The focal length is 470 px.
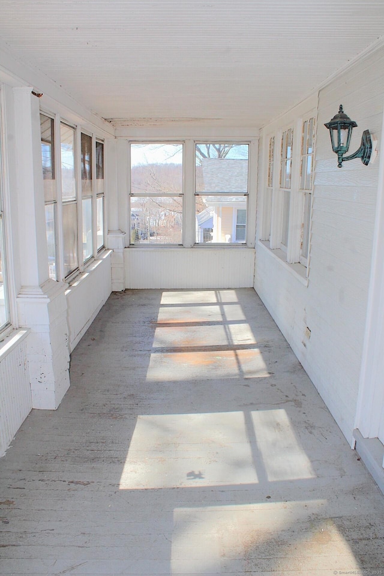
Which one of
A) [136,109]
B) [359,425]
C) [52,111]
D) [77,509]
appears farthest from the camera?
[136,109]

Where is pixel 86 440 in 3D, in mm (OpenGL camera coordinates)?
(-782, -1128, -3451)

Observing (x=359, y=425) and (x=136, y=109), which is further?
(x=136, y=109)

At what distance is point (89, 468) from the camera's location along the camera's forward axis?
311 centimetres

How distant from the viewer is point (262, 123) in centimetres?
716

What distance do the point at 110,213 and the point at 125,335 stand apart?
2809 millimetres

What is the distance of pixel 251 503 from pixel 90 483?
3.32ft

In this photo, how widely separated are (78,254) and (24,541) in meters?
3.71

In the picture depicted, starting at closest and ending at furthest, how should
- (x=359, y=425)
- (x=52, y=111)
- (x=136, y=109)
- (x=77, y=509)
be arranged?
(x=77, y=509), (x=359, y=425), (x=52, y=111), (x=136, y=109)

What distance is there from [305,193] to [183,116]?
232cm

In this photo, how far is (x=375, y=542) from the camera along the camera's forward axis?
249 centimetres

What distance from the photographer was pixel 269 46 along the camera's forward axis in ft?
9.98

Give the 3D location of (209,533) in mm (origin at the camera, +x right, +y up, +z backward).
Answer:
(97, -1344, -2562)

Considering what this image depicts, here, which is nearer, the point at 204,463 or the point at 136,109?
the point at 204,463

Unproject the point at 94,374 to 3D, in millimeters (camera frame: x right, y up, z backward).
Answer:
(-959, -853, -4594)

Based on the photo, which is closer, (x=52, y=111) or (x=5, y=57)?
(x=5, y=57)

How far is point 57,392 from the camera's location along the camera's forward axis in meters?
3.94

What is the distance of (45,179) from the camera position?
4.29 m

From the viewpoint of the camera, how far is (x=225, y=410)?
3910 millimetres

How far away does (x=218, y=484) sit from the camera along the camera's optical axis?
117 inches

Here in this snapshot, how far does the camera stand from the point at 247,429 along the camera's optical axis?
11.8ft

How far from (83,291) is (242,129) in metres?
3.97

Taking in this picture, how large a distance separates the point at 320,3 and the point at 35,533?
311 cm
